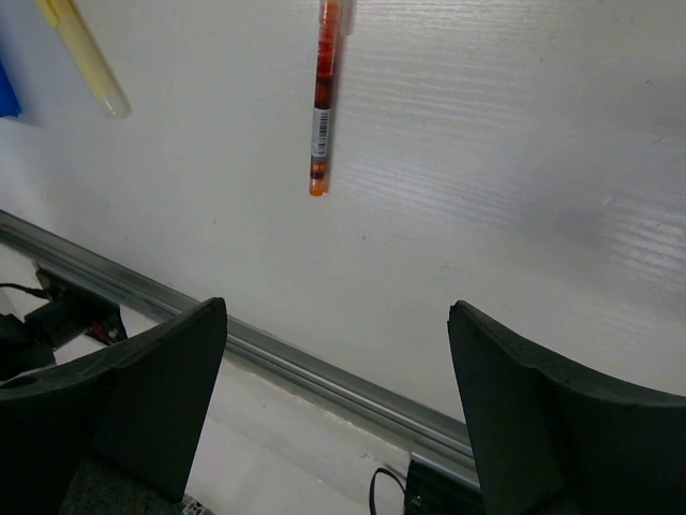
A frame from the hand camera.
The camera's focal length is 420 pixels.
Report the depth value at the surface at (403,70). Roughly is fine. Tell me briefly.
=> It's about 21 centimetres away.
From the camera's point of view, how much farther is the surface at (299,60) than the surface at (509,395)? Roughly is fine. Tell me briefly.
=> 15 centimetres more distance.
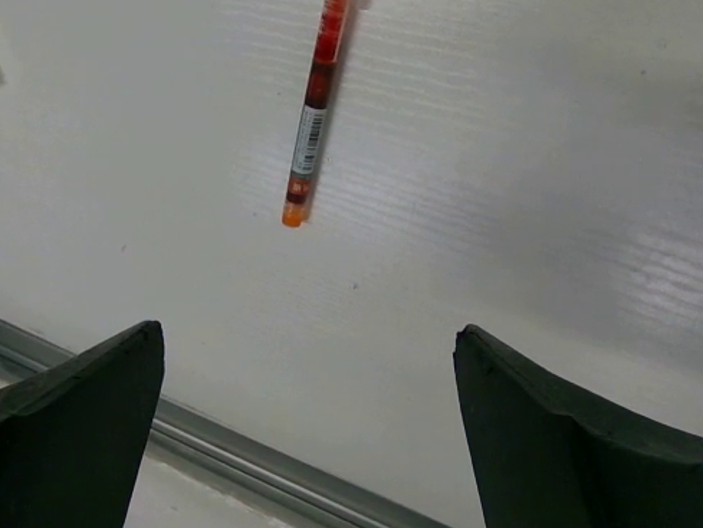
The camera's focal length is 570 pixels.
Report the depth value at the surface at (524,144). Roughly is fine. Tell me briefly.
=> It's about 21 centimetres away.
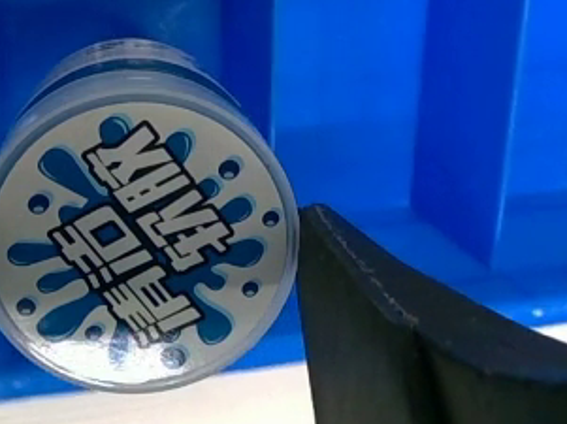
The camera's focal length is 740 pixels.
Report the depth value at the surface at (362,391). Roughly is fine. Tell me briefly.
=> It's about 10 centimetres away.
